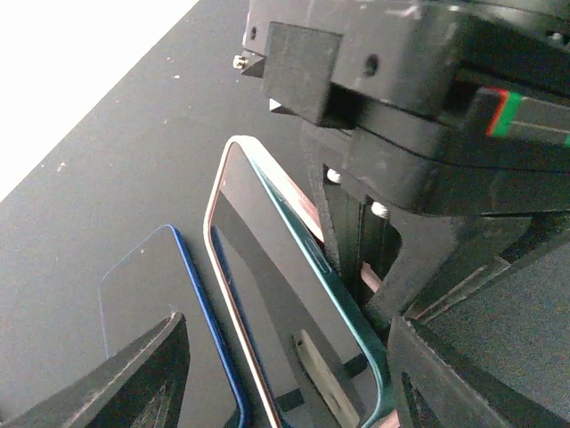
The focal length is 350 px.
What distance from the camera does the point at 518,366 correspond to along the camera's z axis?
119 millimetres

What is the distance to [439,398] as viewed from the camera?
6.3 cm

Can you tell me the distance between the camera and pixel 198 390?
6.67 inches

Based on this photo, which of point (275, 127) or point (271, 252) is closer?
point (271, 252)

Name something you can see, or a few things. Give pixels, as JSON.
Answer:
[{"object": "teal-edged phone", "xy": [276, 293]}, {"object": "pink case", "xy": [214, 231]}]

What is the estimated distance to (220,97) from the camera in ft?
1.039

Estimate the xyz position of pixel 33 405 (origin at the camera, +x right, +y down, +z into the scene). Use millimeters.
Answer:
(-166, 124, 227)

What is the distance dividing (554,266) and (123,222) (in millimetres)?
285

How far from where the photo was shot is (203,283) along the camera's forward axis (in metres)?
0.210

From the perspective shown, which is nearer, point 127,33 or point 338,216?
point 338,216

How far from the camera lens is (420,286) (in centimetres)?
8.0

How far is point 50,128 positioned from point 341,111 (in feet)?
1.693

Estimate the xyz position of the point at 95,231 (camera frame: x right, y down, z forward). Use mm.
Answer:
(-166, 13, 303)

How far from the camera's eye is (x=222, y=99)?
314 mm

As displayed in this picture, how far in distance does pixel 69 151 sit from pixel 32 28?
14.3cm

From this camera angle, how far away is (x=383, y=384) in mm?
103

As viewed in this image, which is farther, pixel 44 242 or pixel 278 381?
pixel 44 242
